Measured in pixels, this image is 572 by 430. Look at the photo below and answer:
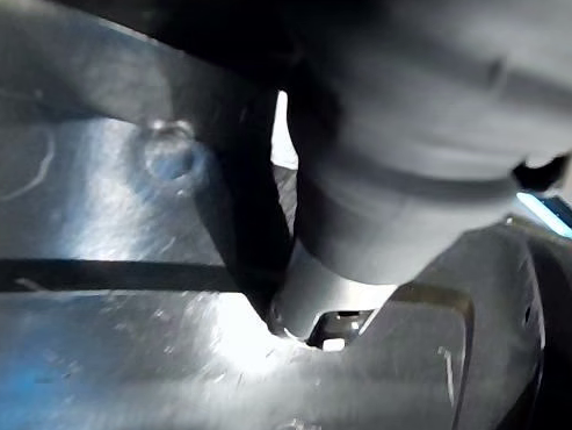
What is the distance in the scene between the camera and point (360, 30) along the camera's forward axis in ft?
0.274

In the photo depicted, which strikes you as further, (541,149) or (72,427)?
(72,427)

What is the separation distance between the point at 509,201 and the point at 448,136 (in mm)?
21

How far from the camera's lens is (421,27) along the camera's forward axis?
0.262 feet

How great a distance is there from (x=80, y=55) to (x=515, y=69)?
5.23 inches

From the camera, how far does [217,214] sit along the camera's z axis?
14.1 cm

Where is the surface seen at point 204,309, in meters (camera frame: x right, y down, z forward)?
(-0.033, 0.038, 0.139)

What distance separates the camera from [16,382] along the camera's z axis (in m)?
0.124

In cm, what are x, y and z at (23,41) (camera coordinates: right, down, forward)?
(-8.6, -5.7, 12.3)

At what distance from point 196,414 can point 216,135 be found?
116mm

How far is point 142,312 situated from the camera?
0.133 m

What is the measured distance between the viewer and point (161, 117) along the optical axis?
0.137 meters

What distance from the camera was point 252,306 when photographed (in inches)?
5.67

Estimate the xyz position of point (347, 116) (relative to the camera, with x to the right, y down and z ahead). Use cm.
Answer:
(1.3, -2.1, 7.6)

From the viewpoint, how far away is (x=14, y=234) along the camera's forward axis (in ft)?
0.406

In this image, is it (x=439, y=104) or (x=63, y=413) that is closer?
(x=439, y=104)

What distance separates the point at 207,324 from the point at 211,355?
0.54 inches

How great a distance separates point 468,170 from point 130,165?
0.373 feet

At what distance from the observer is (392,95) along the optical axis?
2.77 inches

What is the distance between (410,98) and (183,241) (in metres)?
0.095

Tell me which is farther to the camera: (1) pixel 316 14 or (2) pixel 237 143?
(2) pixel 237 143
